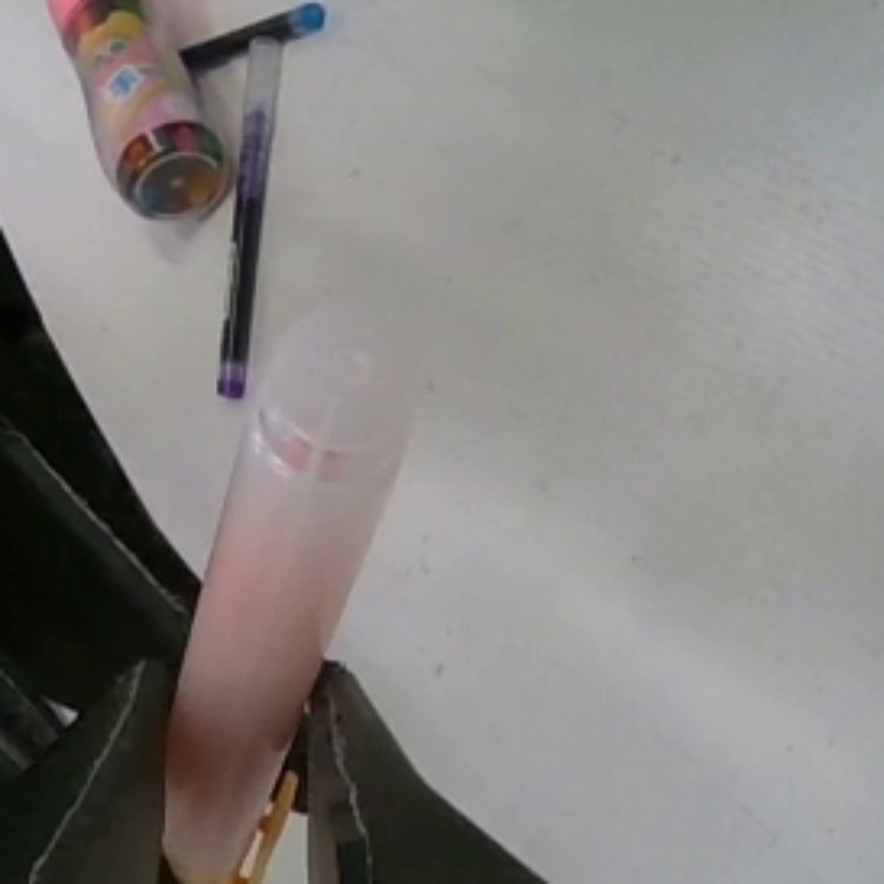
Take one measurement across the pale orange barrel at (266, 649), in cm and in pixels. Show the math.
True size ≈ 1.4 cm
Opposite edges: (193, 631), (322, 663)
Apparent size = √((322 - 193)² + (663 - 631)²) = 133 px
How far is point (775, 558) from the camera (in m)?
0.305
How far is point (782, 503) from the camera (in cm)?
30.6
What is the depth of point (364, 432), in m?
0.112
